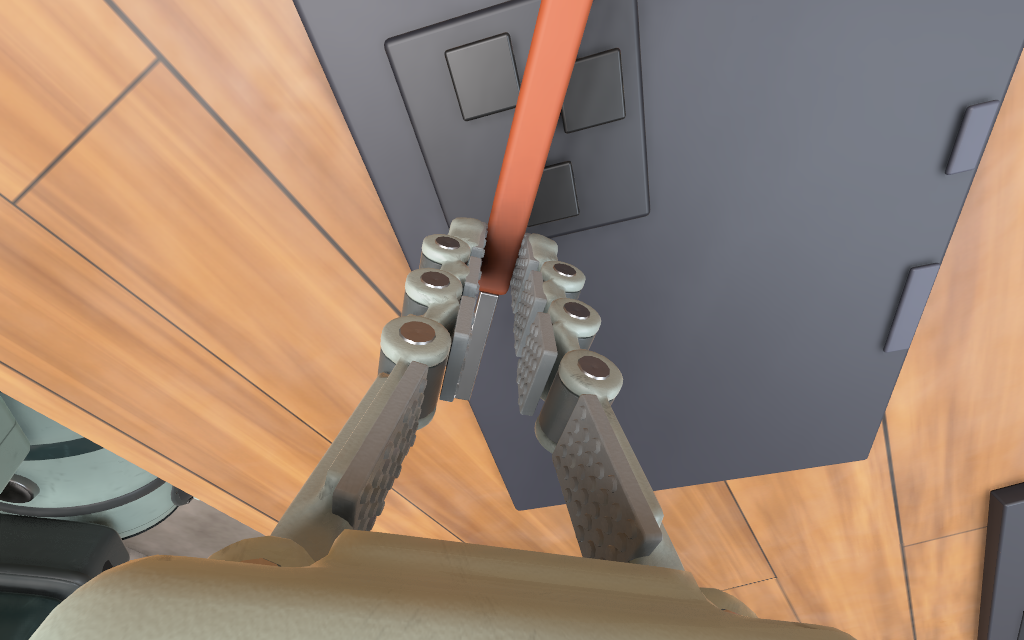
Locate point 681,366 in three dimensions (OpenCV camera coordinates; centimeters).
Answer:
(10.7, 2.9, 26.9)

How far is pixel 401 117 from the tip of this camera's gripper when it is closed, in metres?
0.091

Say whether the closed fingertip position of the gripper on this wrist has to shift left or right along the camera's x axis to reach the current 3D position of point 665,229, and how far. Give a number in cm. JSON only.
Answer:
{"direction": "right", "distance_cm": 8.2}

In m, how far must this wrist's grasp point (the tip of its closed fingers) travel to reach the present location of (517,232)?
0.018

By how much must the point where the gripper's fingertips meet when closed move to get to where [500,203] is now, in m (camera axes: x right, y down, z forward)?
(0.001, -0.025, -0.001)

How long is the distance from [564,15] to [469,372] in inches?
5.32

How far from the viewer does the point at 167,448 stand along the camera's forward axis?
32.3cm

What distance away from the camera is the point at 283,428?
31.1cm

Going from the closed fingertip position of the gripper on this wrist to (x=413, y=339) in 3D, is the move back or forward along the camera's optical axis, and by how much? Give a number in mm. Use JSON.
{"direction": "back", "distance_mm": 60}

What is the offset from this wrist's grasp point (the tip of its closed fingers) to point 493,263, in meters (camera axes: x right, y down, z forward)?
(-0.002, -0.006, 0.012)

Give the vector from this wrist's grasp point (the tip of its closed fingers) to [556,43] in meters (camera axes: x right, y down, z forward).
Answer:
(0.017, -0.064, -0.027)

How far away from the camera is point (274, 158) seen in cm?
20.1

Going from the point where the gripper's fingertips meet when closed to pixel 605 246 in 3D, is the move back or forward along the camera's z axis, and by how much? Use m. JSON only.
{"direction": "forward", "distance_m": 0.072}

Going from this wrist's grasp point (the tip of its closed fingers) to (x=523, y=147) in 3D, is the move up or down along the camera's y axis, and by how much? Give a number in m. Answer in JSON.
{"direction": "up", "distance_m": 0.041}

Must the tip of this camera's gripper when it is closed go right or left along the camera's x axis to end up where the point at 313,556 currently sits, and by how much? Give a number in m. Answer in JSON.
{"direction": "left", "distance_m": 0.023}

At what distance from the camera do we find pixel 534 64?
0.125 metres

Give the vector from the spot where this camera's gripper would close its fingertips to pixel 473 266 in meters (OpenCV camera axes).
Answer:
(-0.007, -0.001, -0.023)

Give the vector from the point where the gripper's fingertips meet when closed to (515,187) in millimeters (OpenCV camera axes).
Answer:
(6, -30, -4)
